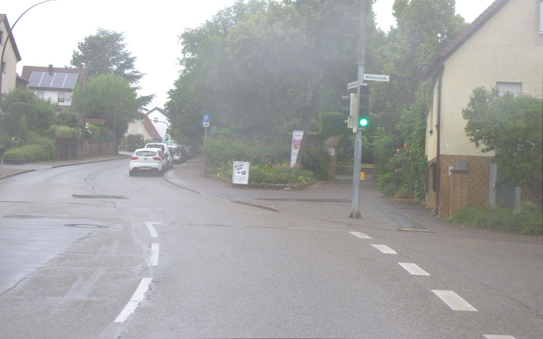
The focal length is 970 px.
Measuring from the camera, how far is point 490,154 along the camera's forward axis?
26543 millimetres

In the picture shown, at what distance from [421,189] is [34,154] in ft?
124

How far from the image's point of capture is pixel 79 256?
13696 mm

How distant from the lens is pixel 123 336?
808 centimetres

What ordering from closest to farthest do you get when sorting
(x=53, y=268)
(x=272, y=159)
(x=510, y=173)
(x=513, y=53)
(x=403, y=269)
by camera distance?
(x=53, y=268) < (x=403, y=269) < (x=510, y=173) < (x=513, y=53) < (x=272, y=159)

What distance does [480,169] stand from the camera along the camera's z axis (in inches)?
1046

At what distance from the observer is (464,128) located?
87.5 feet

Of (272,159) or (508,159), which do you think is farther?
(272,159)

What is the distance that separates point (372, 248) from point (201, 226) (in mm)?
4312

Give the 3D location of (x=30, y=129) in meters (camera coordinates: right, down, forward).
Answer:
(-17.36, -2.65, 70.18)

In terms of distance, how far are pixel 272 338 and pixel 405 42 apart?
5258 cm

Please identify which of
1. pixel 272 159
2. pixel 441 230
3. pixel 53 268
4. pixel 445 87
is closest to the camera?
pixel 53 268

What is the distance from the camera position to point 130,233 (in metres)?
17.5

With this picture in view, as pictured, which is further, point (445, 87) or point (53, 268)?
point (445, 87)

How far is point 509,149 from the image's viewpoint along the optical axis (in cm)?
2319

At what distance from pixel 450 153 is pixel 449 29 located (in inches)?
1366

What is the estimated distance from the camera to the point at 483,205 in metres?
26.5

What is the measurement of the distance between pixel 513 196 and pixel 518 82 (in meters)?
3.11

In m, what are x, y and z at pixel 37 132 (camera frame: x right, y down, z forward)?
(-18.20, -2.62, 76.07)

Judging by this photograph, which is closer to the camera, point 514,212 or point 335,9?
point 514,212

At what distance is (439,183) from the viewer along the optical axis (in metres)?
30.6

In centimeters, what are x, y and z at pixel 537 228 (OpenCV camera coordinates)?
(614, 141, 2223)

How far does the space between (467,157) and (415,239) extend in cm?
779
